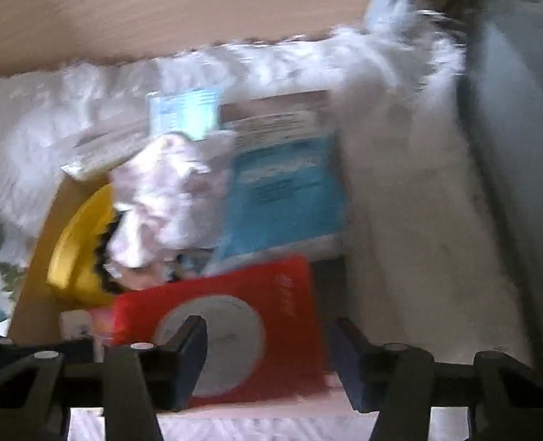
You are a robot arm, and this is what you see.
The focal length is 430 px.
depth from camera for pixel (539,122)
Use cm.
Roughly 18.7 cm
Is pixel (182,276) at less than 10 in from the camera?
Yes
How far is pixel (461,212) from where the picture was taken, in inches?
Roughly 10.0 in
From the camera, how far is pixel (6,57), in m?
Roughly 0.341 m
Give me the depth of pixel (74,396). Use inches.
Roughly 3.1 in
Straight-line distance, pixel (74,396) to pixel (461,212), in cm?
Roughly 23.9 cm
